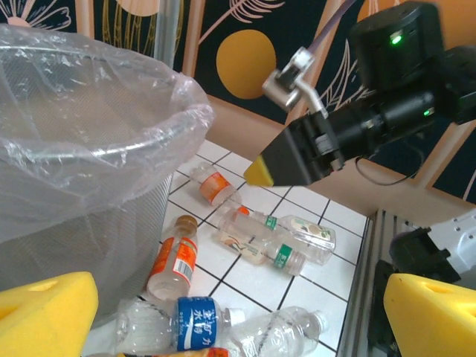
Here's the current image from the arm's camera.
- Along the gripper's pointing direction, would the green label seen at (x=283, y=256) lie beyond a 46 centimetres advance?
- no
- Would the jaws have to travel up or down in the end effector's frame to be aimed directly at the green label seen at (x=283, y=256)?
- The gripper should go down.
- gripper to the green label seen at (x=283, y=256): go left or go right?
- Pretty sure it's right.
